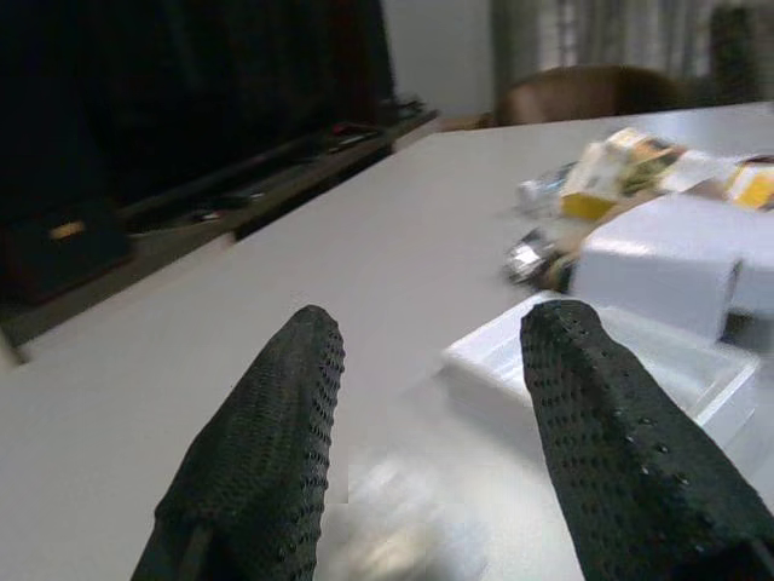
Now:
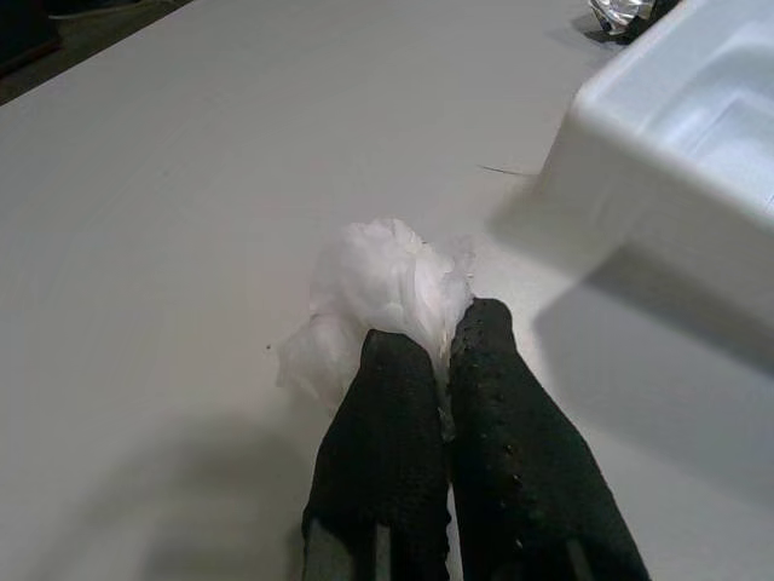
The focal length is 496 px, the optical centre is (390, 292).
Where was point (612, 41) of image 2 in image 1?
[517, 285]
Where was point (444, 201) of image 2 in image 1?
[397, 392]
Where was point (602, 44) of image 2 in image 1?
[511, 286]
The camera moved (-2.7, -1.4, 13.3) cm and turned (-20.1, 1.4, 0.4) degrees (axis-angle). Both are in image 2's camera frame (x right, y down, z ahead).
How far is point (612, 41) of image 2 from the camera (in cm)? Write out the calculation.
Match in image 1: (517, 285)
Lens distortion: small
With the camera's turn undone = (517, 285) rotated by (20.1, -1.4, -0.4) degrees = (512, 102)
Shift in x = 512 - 612 = -100 px
Pixels from centre = 512 - 390 = 122 px
Depth = (focal length * move right - pixels from centre * move ahead) / shift = (496 * (-2.7) - 122 * 13.3) / (-100) = (-1339.2 - 1622.6) / (-100) = -2961.8 / (-100) = 29.6 cm
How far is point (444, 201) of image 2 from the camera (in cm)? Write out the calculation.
Match in image 1: (397, 392)
Lens distortion: small
With the camera's turn undone = (397, 392) rotated by (20.1, -1.4, -0.4) degrees = (385, 216)
Shift in x = 385 - 444 = -59 px
Pixels from centre = 385 - 390 = -5 px
Depth = (focal length * move right - pixels from centre * move ahead) / shift = (496 * (-2.7) - (-5) * 13.3) / (-59) = (-1339.2 - (-66.5)) / (-59) = -1272.7 / (-59) = 21.6 cm
